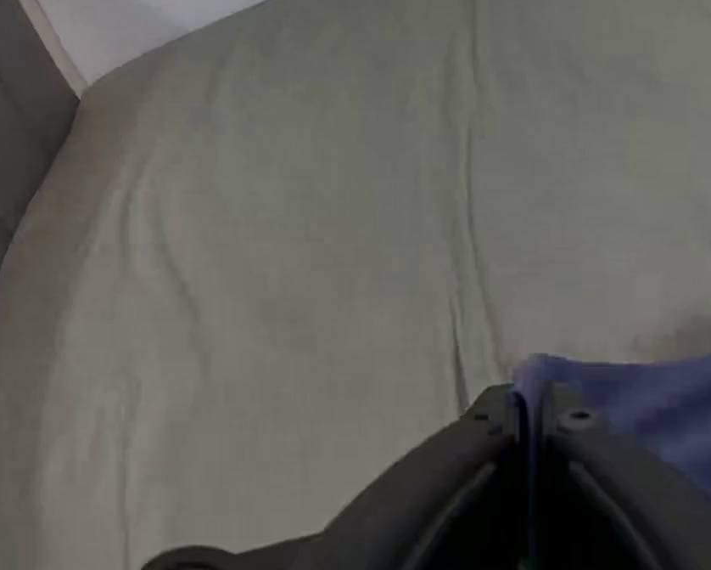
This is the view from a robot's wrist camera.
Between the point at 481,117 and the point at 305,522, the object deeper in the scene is the point at 481,117.
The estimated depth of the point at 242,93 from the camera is 49.0 centimetres.
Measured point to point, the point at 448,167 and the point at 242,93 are 25.3 centimetres apart.
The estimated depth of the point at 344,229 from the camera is 35.5 centimetres.
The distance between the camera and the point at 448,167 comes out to 37.7 centimetres.
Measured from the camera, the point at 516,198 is 34.6 centimetres away.
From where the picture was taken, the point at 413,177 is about 37.6 centimetres away.
